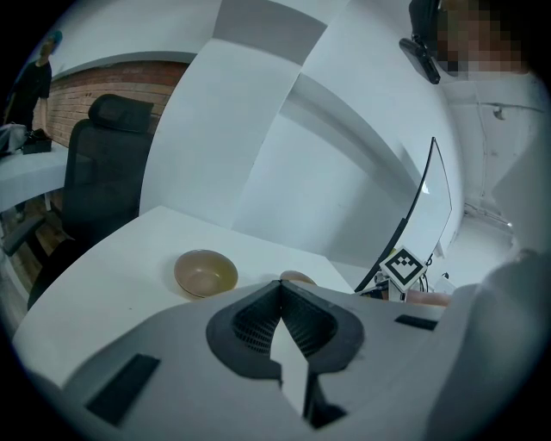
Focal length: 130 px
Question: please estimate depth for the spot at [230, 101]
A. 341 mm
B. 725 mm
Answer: A

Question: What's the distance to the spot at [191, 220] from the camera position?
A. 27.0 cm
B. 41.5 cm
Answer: B

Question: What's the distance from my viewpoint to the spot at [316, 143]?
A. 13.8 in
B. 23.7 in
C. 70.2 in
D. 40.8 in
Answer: B

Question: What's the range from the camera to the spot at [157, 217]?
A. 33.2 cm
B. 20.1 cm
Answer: A

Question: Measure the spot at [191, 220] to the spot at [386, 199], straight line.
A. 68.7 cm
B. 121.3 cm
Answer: B

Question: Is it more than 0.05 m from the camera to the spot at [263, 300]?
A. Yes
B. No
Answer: A

